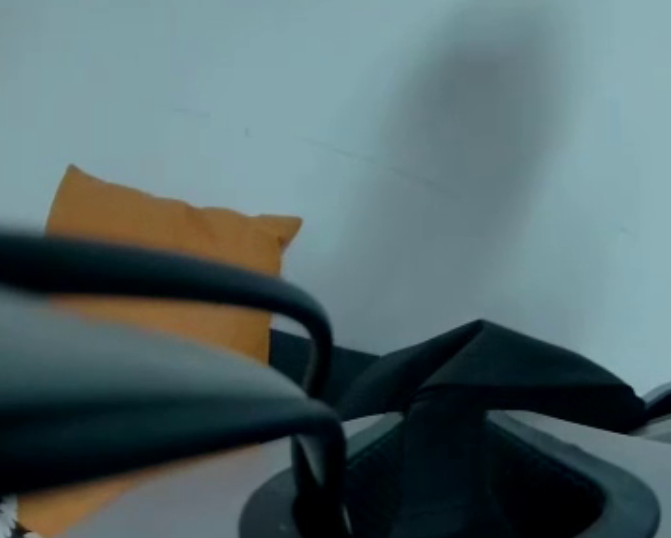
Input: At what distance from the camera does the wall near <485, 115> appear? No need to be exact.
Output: 35 cm
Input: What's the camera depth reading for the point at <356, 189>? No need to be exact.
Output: 41 cm
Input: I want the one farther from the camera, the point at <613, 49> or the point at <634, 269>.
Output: the point at <634, 269>
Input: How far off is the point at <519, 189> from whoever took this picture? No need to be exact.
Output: 37 cm
